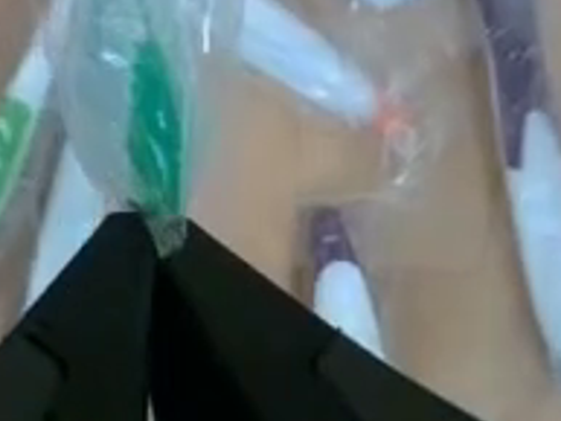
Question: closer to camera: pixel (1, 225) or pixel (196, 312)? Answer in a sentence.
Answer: Of pixel (1, 225) and pixel (196, 312), the one in front from the camera's view is pixel (196, 312).

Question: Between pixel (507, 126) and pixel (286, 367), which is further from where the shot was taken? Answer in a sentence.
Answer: Measured from the camera, the farther of pixel (286, 367) and pixel (507, 126) is pixel (507, 126).

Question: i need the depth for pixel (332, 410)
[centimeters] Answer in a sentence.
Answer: The estimated depth of pixel (332, 410) from the camera is 6.7cm.

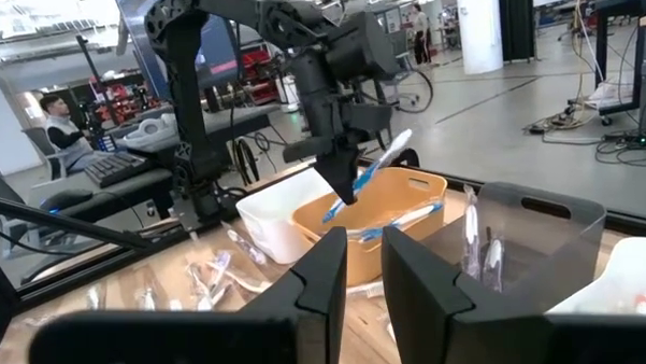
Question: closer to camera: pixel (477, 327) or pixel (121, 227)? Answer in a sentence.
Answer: Of pixel (477, 327) and pixel (121, 227), the one in front from the camera's view is pixel (477, 327).

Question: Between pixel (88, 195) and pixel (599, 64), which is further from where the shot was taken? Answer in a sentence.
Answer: Measured from the camera, the farther of pixel (599, 64) and pixel (88, 195) is pixel (599, 64).

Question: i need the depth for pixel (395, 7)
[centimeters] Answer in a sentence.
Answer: The estimated depth of pixel (395, 7) from the camera is 523.1cm.

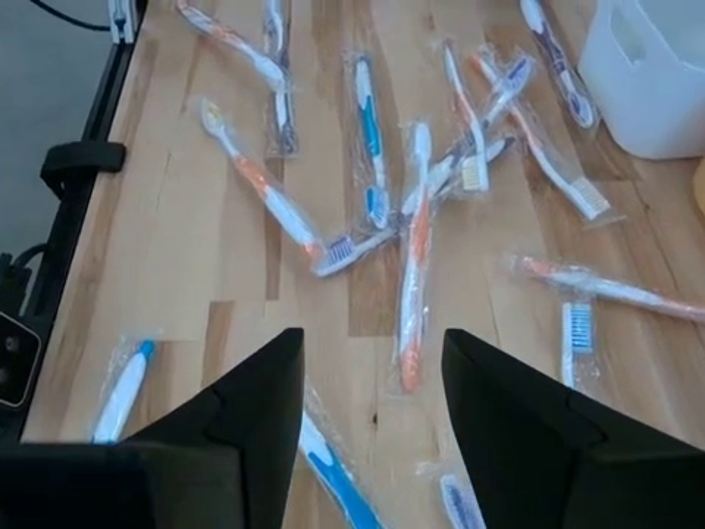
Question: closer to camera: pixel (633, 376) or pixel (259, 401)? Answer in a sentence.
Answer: Of pixel (633, 376) and pixel (259, 401), the one in front from the camera's view is pixel (259, 401).

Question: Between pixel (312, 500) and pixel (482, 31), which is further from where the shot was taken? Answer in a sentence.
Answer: Measured from the camera, the farther of pixel (482, 31) and pixel (312, 500) is pixel (482, 31).

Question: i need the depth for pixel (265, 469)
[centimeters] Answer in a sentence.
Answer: The estimated depth of pixel (265, 469) from the camera is 7.0cm.

